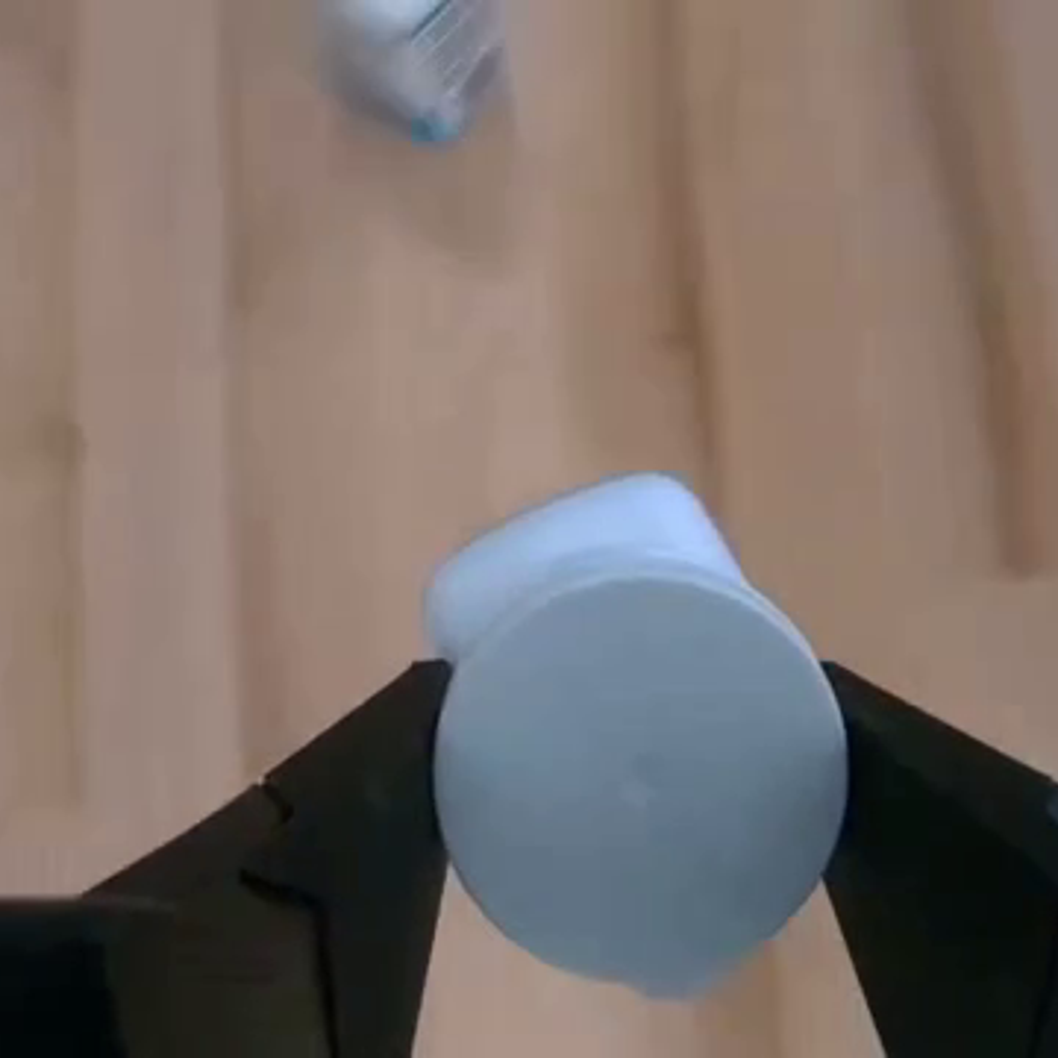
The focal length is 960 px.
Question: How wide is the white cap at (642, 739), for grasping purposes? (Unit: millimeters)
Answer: Something like 39 mm.

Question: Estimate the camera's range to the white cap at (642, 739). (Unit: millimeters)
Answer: 89 mm, roughly.

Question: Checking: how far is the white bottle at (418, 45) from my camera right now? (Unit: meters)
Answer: Depth: 0.243 m.

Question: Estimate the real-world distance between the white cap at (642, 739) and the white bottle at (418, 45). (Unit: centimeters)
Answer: It's about 21.4 cm.

